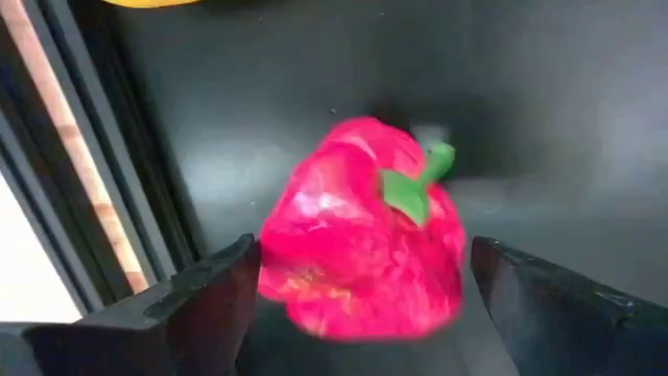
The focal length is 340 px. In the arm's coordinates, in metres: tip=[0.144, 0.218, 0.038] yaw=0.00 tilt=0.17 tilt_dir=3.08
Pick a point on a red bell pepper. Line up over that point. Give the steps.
Red bell pepper: at (359, 234)
Going straight down, the gripper lands at: (368, 249)
Offset right in the image: about -0.002 m
Offset up in the image: about 0.010 m
Image right, in the arm's axes = (cos(yaw), sin(yaw)) = (cos(0.00), sin(0.00)) = (1.000, 0.000)
Image up, in the arm's axes = (-sin(yaw), cos(yaw)) = (0.000, 1.000)
Move = offset right * image right + offset up * image up = -0.002 * (1.000, 0.000) + 0.010 * (0.000, 1.000) = (-0.002, 0.010) m
New position = tip + move = (0.144, 0.218) + (-0.002, 0.010) = (0.142, 0.228) m
Distance to move = sqrt((-0.002)^2 + 0.010^2) = 0.010 m
Already lined up (within 0.02 m)? 0.010 < 0.02, so yes
